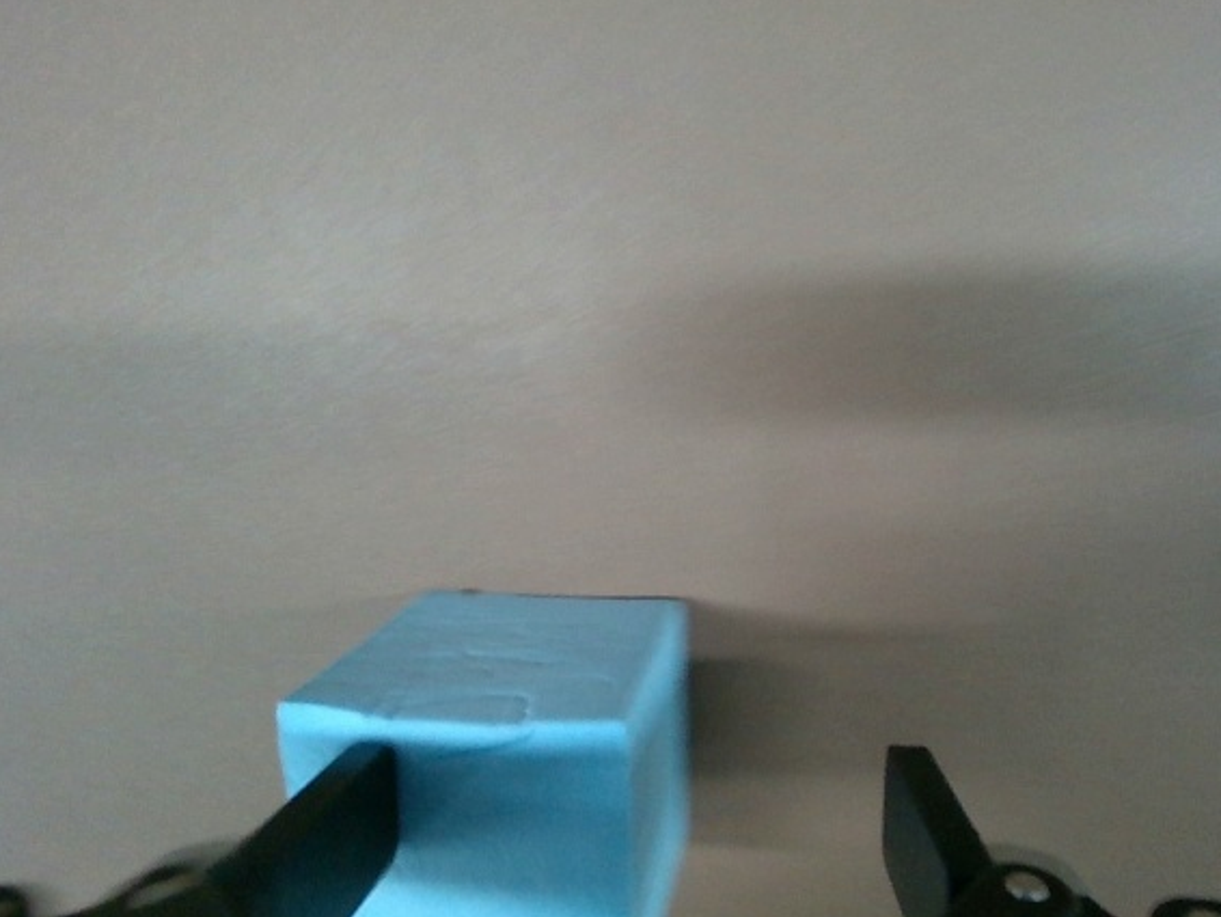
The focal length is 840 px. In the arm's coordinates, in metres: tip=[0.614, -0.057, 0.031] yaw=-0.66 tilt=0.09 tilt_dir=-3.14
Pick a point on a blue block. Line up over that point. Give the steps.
Blue block: pixel (516, 786)
Going straight down, the gripper lands at: (640, 795)
Error right in the image ≈ -0.017 m
Error up in the image ≈ 0.016 m
Image right, in the arm's axes = (cos(yaw), sin(yaw)) = (cos(-0.66), sin(-0.66)) = (0.790, -0.613)
Image up, in the arm's axes = (-sin(yaw), cos(yaw)) = (0.613, 0.790)
Move = error right * image right + error up * image up = -0.017 * (0.790, -0.613) + 0.016 * (0.613, 0.790) = (-0.004, 0.023) m
Goal = tip + move = (0.614, -0.057) + (-0.004, 0.023) = (0.610, -0.034) m
Length of the move = sqrt((-0.004)^2 + 0.023^2) = 0.023 m
Lined up to begin with (within 0.02 m)? 0.023 >= 0.02, so no
